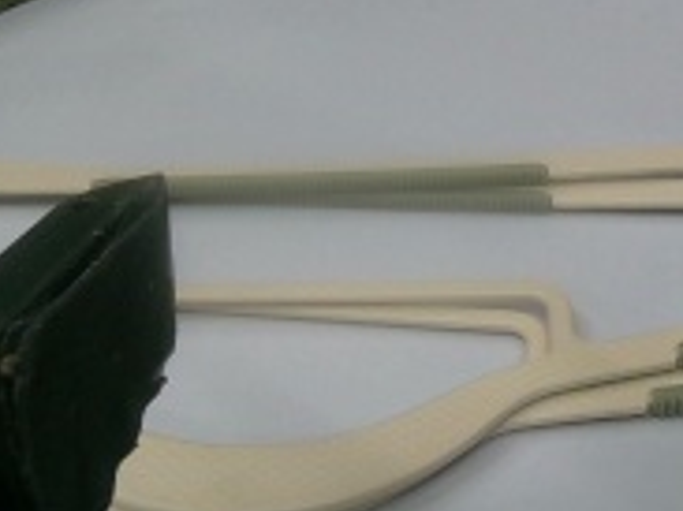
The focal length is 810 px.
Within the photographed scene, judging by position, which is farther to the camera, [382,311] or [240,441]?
[382,311]

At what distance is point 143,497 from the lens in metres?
0.188

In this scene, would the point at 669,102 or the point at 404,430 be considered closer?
the point at 404,430

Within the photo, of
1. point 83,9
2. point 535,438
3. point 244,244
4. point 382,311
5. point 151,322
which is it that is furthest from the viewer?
point 83,9

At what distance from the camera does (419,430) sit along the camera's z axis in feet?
0.623

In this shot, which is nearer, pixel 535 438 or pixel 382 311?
pixel 535 438

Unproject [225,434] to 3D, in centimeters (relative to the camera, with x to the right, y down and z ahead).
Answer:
(-2.7, 4.3, 20.3)

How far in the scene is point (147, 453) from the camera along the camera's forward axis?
199 mm

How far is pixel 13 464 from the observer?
2.77 inches

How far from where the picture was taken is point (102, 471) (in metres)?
0.083

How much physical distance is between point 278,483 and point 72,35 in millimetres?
283

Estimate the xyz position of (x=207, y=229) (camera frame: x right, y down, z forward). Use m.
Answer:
(-0.042, -0.009, 0.264)

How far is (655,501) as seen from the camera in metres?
0.171

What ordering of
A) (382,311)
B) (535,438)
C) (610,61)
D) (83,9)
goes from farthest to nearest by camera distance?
(83,9) → (610,61) → (382,311) → (535,438)

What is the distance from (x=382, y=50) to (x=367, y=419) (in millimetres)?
188

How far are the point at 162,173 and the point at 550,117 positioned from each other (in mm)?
139

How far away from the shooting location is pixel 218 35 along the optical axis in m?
0.369

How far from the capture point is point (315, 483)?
0.185 meters

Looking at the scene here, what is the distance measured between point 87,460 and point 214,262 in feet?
0.566

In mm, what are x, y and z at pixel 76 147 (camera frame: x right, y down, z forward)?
(-100, -42, 313)

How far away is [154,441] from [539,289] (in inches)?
4.17

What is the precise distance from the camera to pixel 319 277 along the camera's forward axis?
0.239 meters

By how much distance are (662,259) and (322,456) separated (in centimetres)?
10.9
